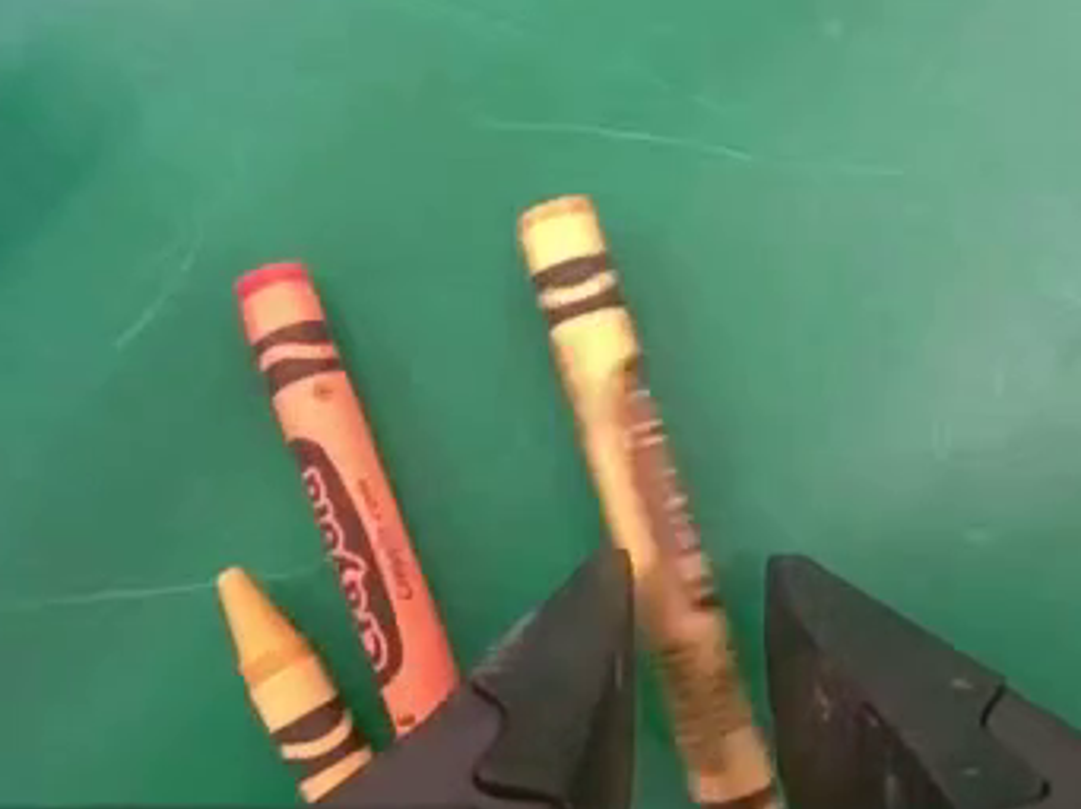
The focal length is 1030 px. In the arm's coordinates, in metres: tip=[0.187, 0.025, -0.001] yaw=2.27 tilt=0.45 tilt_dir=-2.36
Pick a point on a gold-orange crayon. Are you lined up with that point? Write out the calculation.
Gold-orange crayon: at (648, 525)
Where the gripper would land: (701, 595)
Offset right in the picture ≈ -0.006 m
Offset up in the picture ≈ 0.007 m
Picture right, in the arm's axes = (cos(yaw), sin(yaw)) = (cos(2.27), sin(2.27)) = (-0.644, 0.765)
Picture up, in the arm's axes = (-sin(yaw), cos(yaw)) = (-0.765, -0.644)
Move = offset right × picture right + offset up × picture up = -0.006 × (-0.644, 0.765) + 0.007 × (-0.765, -0.644) = (-0.001, -0.009) m
New position = tip + move = (0.187, 0.025) + (-0.001, -0.009) = (0.186, 0.016) m
Length of the move = √((-0.001)² + (-0.009)²) = 0.009 m
Lined up (within 0.02 m)? 0.009 < 0.02, so yes
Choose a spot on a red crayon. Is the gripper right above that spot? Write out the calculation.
Red crayon: at (337, 486)
Where the gripper would land: (701, 595)
Offset right in the picture ≈ -0.041 m
Offset up in the picture ≈ 0.011 m
Picture right, in the arm's axes = (cos(yaw), sin(yaw)) = (cos(2.27), sin(2.27)) = (-0.644, 0.765)
Picture up, in the arm's axes = (-sin(yaw), cos(yaw)) = (-0.765, -0.644)
Move = offset right × picture right + offset up × picture up = -0.041 × (-0.644, 0.765) + 0.011 × (-0.765, -0.644) = (0.018, -0.038) m
New position = tip + move = (0.187, 0.025) + (0.018, -0.038) = (0.205, -0.013) m
Length of the move = √(0.018² + (-0.038)²) = 0.042 m
Lined up (within 0.02 m)? 0.042 ≥ 0.02, so no
